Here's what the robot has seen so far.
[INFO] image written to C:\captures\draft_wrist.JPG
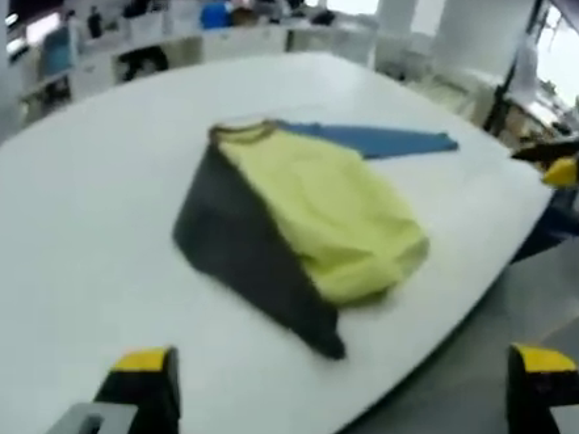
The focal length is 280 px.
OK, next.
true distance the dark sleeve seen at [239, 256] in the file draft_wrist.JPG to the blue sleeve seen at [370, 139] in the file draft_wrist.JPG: 392 mm
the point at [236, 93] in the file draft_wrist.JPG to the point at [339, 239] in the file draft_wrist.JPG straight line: 586 mm
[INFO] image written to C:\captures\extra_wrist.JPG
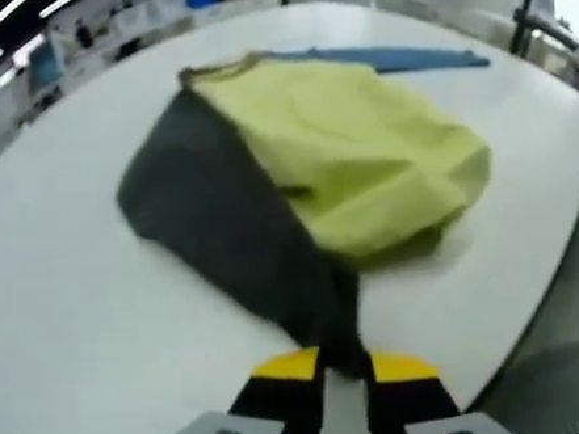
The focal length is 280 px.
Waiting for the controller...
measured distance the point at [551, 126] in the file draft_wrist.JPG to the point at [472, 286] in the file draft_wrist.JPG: 701 mm
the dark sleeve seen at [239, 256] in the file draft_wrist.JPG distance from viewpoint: 317 mm
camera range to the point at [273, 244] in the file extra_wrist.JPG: 159 mm
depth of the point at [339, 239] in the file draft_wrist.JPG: 308 mm
